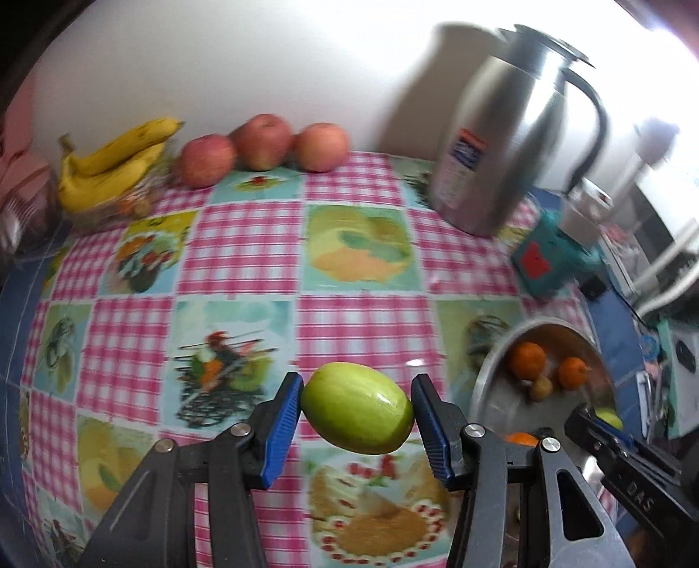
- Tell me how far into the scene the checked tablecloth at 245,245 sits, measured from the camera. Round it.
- 25 cm
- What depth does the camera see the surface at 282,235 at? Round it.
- 26 cm
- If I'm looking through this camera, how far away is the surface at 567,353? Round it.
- 23 cm
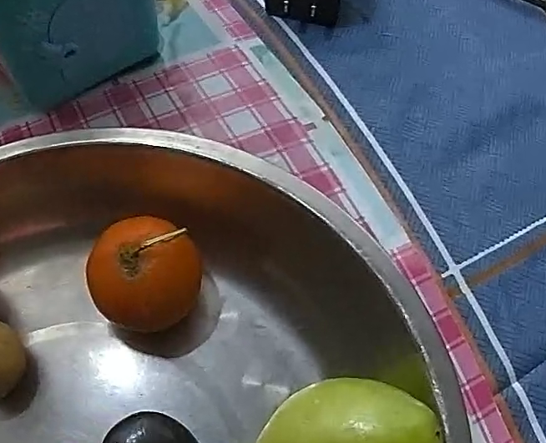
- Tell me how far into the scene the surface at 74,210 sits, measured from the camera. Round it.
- 17 cm
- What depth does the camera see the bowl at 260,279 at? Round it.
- 17 cm
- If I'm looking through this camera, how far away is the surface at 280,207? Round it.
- 16 cm
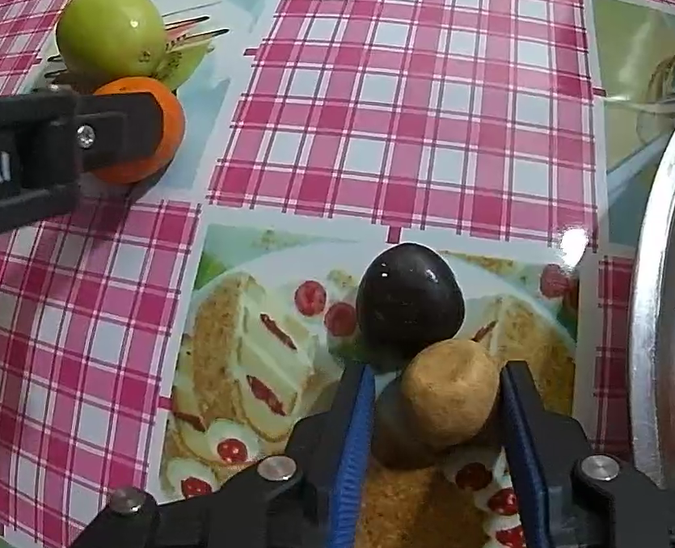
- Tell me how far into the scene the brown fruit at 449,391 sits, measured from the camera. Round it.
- 11 cm
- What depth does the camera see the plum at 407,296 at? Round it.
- 12 cm
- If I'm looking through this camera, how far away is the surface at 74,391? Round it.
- 14 cm
